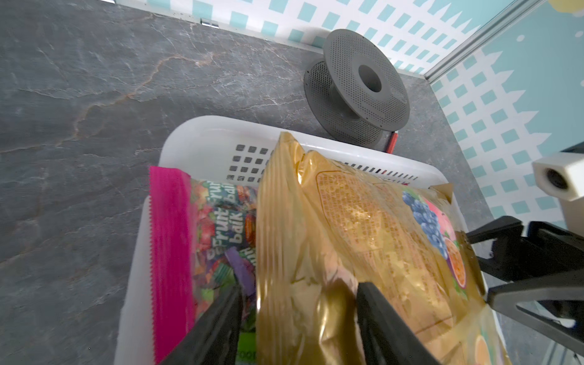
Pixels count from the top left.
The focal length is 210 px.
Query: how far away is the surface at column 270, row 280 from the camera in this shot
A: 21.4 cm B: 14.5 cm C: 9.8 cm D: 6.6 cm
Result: C: 9.8 cm
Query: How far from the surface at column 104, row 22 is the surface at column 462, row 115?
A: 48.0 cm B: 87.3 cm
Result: B: 87.3 cm
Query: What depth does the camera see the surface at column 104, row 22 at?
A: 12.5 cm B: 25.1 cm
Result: B: 25.1 cm
